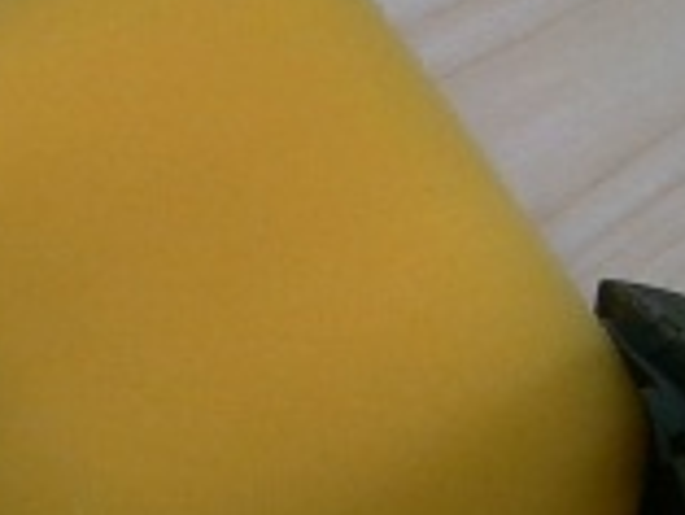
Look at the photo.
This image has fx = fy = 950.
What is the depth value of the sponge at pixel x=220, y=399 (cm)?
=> About 9.5 cm from the camera.
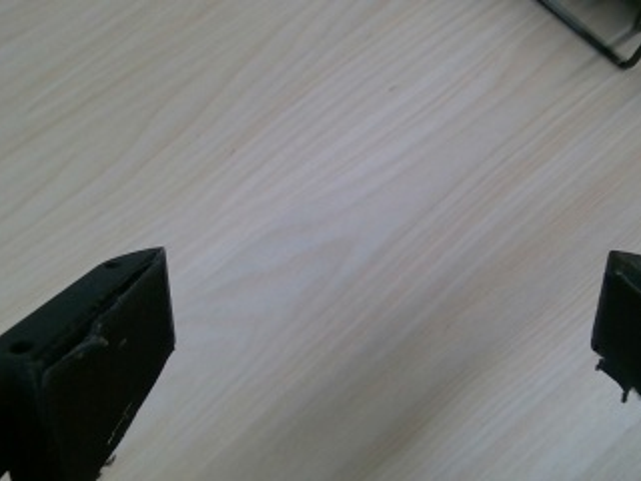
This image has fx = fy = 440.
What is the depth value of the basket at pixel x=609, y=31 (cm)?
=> About 22.5 cm from the camera.
